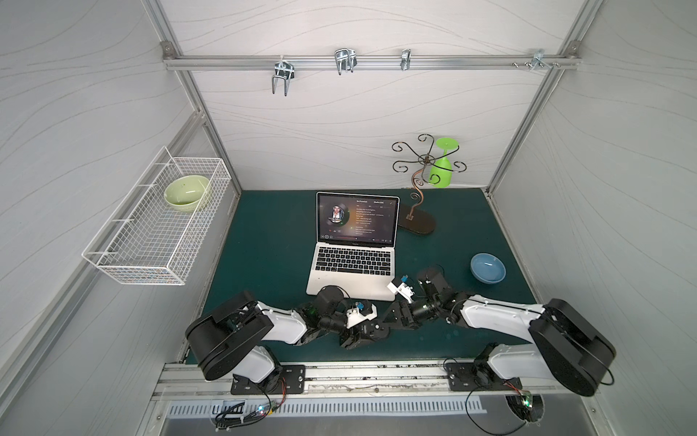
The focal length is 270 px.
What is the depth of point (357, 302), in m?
0.72
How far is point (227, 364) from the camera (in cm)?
43.8
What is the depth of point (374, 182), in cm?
124.2
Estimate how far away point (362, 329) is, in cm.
79.6
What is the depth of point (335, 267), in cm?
97.4
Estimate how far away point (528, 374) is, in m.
0.55
